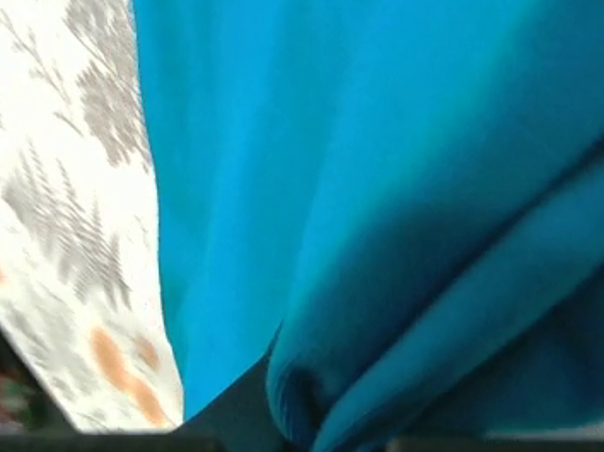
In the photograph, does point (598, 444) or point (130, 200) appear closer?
point (598, 444)

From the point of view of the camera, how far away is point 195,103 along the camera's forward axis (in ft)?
0.777

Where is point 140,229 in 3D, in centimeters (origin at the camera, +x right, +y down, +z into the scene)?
(-7.4, 0.2, 31.4)

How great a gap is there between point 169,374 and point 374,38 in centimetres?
23.3

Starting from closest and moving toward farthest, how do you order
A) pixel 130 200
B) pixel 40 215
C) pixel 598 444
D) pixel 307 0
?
1. pixel 598 444
2. pixel 307 0
3. pixel 130 200
4. pixel 40 215

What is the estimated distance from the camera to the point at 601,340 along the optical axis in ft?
0.405

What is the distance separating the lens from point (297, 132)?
19.0cm

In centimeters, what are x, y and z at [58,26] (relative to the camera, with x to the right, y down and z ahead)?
(-11.0, -9.1, 31.0)

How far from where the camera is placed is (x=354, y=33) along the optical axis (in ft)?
0.555

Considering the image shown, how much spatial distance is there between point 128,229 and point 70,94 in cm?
7.0

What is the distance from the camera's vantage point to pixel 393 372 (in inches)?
3.88

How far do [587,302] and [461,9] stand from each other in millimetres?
66

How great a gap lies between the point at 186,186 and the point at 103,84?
7.6 cm

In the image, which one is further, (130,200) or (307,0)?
(130,200)

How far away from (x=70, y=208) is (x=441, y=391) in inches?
12.12

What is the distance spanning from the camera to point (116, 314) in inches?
14.49

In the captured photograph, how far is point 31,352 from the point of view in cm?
51.7

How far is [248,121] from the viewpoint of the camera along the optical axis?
0.204m

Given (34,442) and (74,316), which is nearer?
(34,442)

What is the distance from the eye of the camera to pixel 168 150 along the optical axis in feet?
0.850

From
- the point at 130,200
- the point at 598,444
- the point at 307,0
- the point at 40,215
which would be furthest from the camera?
the point at 40,215

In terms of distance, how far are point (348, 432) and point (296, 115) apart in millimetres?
124

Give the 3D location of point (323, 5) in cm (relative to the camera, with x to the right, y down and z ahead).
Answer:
(0.6, -5.8, 17.7)
